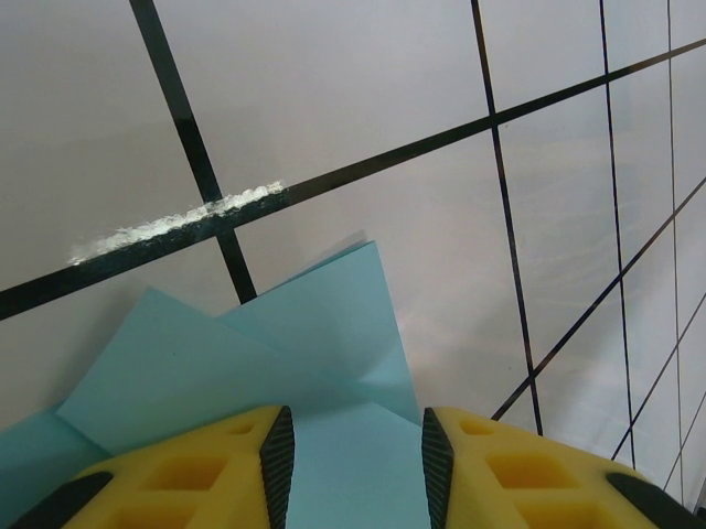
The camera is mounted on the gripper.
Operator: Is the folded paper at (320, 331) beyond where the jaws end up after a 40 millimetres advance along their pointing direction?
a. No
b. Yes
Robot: a.
